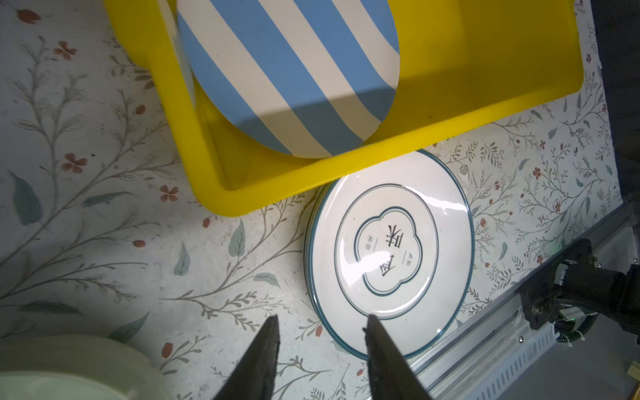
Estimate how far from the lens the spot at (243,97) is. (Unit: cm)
About 18.5 cm from the camera.
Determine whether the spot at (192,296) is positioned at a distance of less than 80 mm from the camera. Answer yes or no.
No
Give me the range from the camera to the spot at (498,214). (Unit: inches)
Maybe 12.9 in.
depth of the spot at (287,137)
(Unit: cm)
19.7 cm from the camera.
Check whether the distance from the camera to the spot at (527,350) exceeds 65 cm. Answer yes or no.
No
